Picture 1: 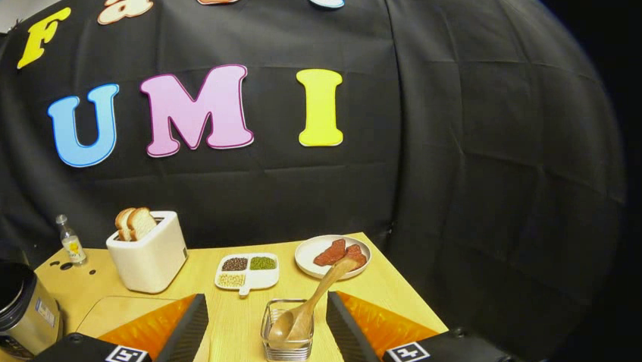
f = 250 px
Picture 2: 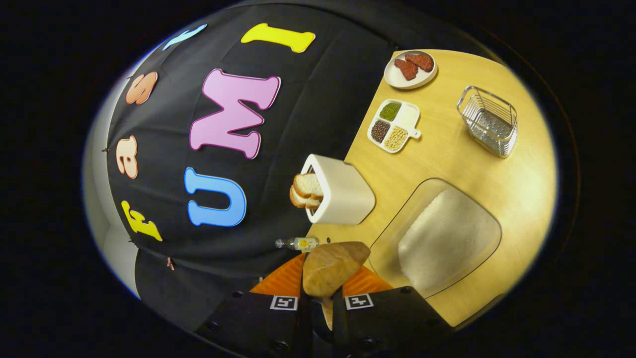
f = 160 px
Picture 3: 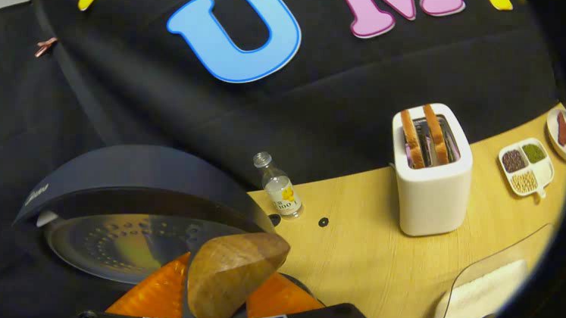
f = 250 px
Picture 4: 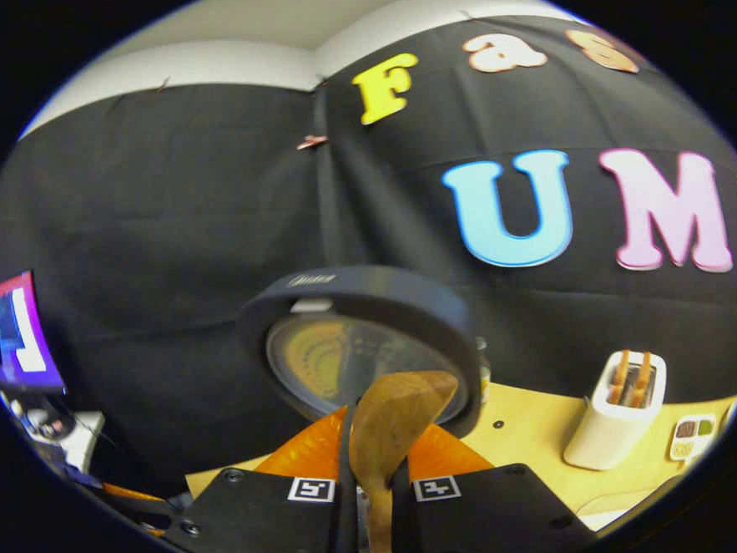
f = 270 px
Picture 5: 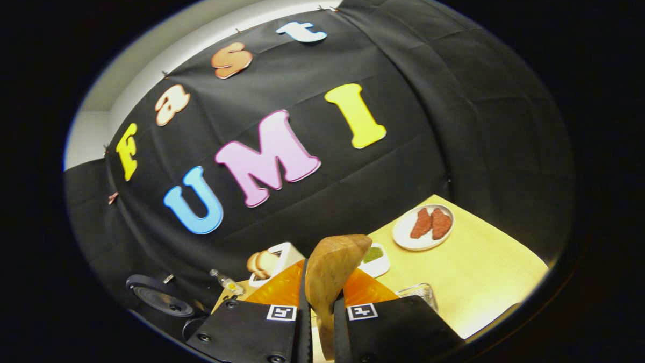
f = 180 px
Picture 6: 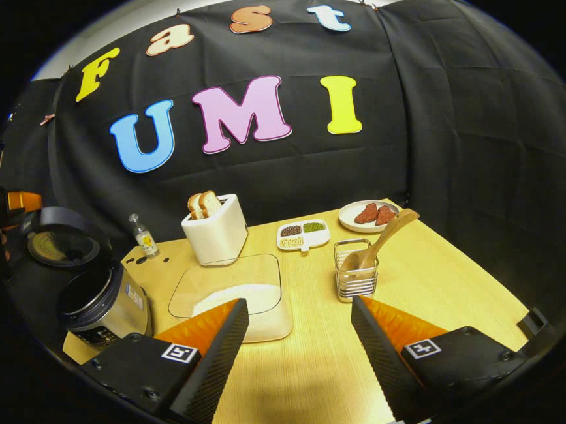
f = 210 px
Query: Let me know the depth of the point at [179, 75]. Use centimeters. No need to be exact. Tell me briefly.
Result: Close to 58 centimetres.
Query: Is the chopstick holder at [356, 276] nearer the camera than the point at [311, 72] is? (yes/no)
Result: yes
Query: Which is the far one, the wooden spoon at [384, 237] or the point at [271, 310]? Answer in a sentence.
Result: The wooden spoon at [384, 237] sits farther back.
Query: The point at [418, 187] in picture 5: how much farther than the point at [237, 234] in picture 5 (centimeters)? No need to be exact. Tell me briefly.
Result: About 10 centimetres.
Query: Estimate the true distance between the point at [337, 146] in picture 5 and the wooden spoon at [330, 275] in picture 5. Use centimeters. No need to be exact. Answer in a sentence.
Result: They're about 63 centimetres apart.
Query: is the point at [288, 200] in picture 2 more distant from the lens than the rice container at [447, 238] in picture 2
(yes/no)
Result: yes
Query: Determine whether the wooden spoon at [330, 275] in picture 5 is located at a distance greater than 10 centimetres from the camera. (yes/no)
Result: no
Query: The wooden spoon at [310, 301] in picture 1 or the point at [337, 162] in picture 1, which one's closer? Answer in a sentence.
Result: That's the wooden spoon at [310, 301] in picture 1.
